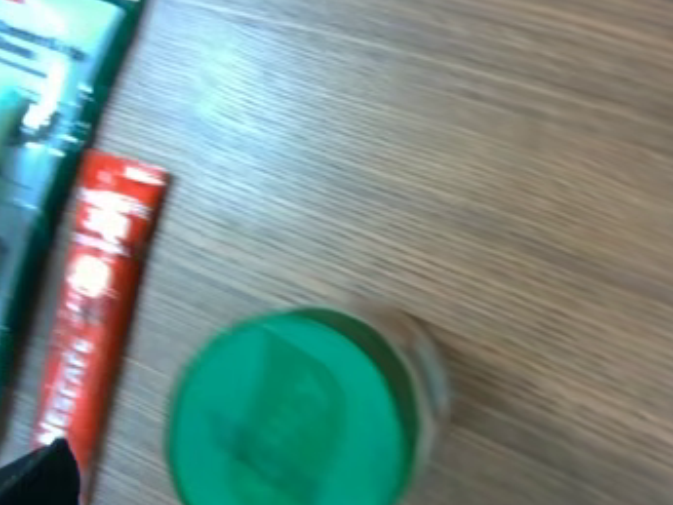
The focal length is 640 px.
### How far does the spot at 371,180 lie from the point of view of this shot?
Its depth is about 24.3 cm.

### Say which is nearer to the lens: the spot at 4,145 or the spot at 547,468.
It's the spot at 547,468.

### What is the distance between the camera and the spot at 0,156?
Close to 27.6 cm.

